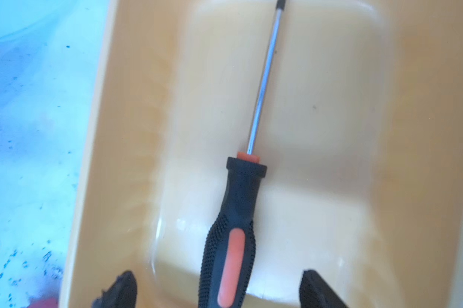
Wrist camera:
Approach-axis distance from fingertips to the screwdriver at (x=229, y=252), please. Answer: Roughly 38 millimetres.
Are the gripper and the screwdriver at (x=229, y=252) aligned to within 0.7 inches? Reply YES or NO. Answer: NO.
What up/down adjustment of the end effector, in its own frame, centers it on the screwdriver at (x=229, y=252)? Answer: 30 millimetres down.
